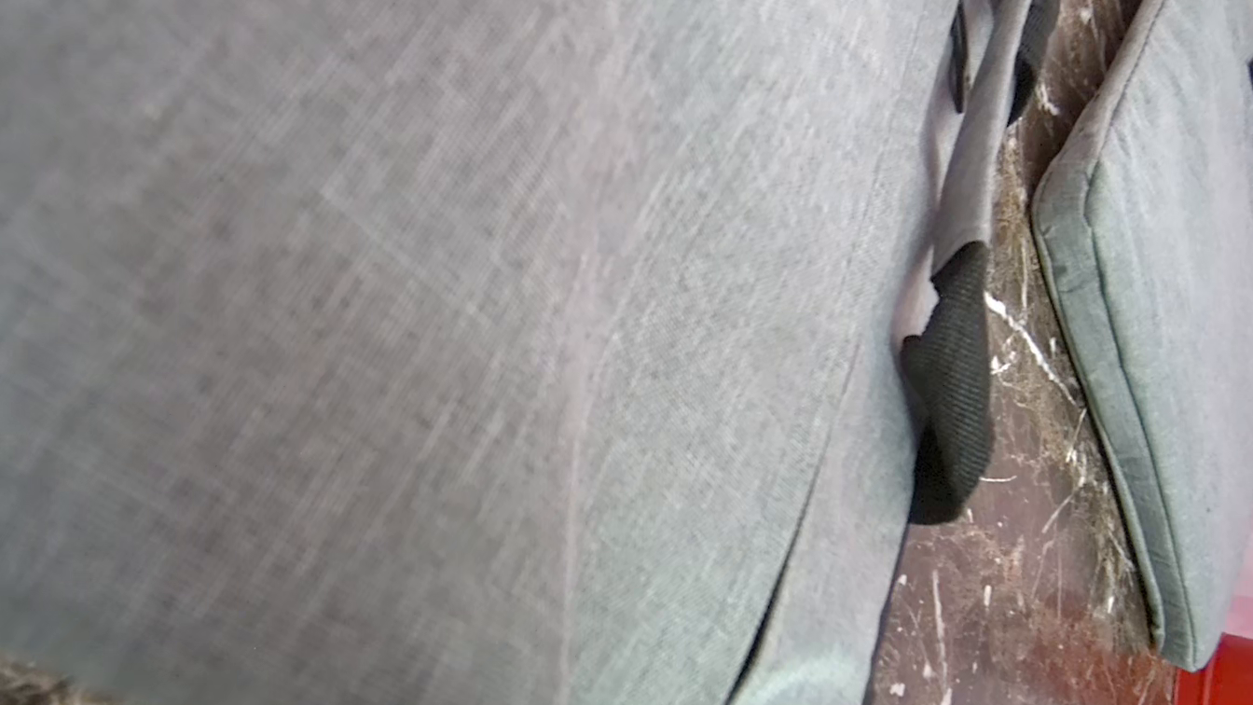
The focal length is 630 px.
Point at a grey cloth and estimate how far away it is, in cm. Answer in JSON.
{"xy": [1154, 204], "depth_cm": 31.7}
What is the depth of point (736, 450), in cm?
13.6
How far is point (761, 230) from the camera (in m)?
0.138
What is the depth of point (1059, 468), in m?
0.359
